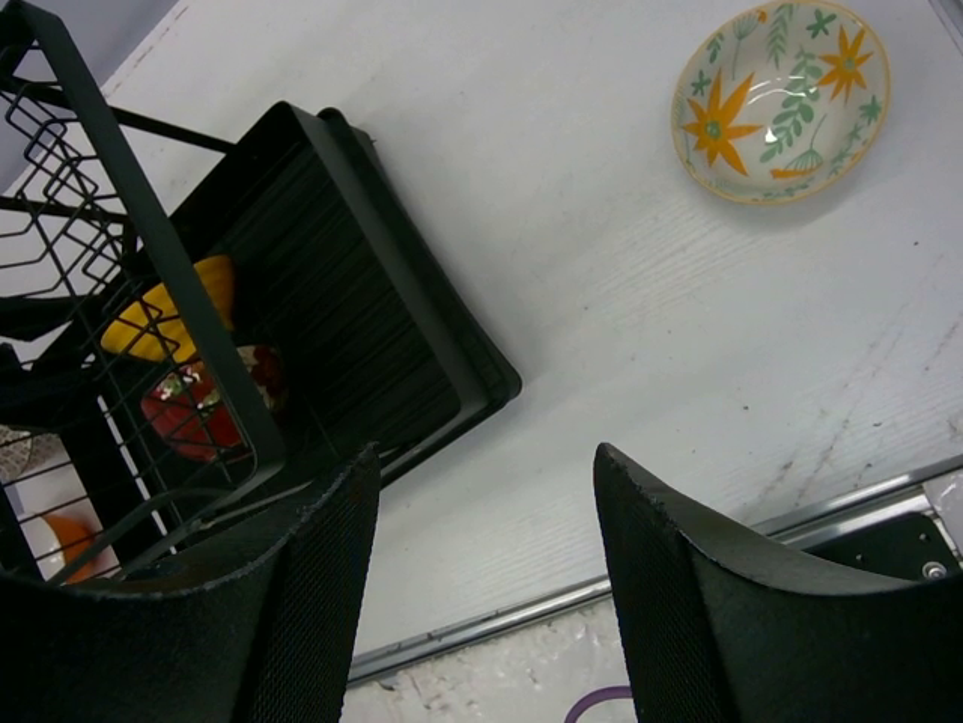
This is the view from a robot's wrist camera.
how much further forward from the jaw tips to the patterned bowl at (x=780, y=104)
Use centimeters. Roughly is fine. Don't use digits.

Thirty-one centimetres.

Do we move right or left to line up with the patterned bowl at (x=780, y=104)?

Right.

